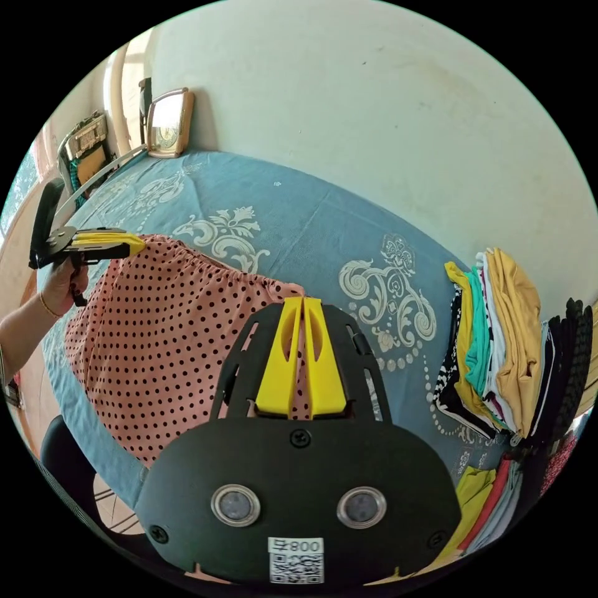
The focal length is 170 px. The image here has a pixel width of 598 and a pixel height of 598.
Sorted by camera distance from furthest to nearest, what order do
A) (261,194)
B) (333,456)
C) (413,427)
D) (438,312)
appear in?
(261,194) → (438,312) → (413,427) → (333,456)

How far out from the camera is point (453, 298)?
0.398 meters

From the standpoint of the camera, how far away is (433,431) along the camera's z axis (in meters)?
0.245

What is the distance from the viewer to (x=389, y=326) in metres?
0.338

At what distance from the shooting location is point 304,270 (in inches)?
14.43

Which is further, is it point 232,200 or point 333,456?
point 232,200

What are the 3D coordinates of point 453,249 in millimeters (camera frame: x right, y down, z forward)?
(597, -214, 509)

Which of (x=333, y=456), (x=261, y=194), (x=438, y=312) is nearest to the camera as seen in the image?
(x=333, y=456)

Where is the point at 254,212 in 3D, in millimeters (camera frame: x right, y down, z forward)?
(-126, -249, 426)

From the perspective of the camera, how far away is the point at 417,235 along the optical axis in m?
0.508

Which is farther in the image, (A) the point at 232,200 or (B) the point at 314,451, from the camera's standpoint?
(A) the point at 232,200

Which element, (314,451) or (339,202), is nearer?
(314,451)

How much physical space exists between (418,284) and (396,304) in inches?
4.60

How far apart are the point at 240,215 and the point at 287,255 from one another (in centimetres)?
18.7

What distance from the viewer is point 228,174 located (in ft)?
1.654

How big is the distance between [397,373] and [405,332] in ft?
0.304

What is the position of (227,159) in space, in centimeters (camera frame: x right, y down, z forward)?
(-31.7, -62.3, 56.2)

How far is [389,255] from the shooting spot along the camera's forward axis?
1.412 ft

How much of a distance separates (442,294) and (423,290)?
8.3cm

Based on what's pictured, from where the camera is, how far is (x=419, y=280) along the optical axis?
413 millimetres

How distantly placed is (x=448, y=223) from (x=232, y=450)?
776 mm

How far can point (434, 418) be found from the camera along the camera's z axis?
25.9 centimetres

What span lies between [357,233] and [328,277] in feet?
0.612
